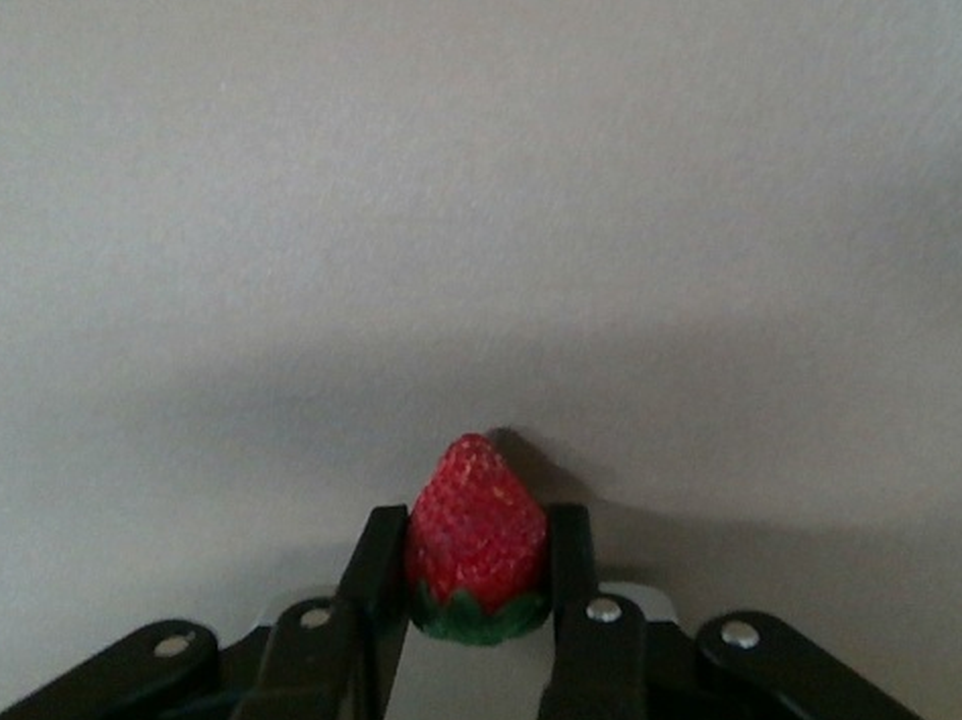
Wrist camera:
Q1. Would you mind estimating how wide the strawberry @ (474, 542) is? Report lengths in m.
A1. 0.026

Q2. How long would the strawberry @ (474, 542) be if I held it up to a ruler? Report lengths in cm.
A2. 3.8

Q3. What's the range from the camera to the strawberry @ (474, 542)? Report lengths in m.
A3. 0.143

